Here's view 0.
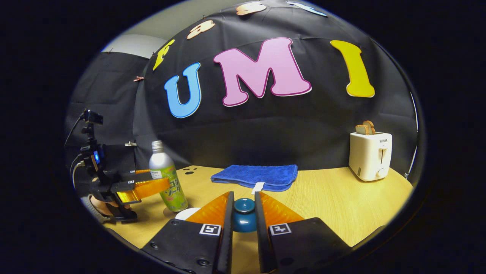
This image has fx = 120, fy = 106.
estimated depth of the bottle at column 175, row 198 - 214 mm.
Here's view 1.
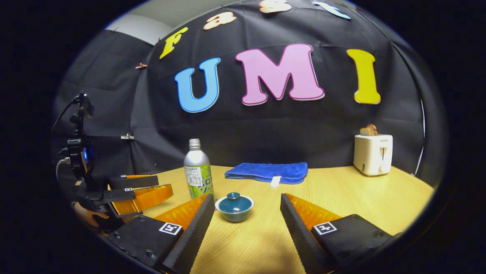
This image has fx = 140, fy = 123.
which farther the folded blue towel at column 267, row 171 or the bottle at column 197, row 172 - The folded blue towel.
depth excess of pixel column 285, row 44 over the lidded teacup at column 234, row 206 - 217 mm.
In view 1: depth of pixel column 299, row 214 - 91 mm.
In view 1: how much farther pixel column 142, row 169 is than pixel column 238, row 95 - 218 mm.
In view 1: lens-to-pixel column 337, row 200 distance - 247 mm.
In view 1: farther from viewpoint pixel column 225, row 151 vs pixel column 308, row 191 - Pixel column 225, row 151.
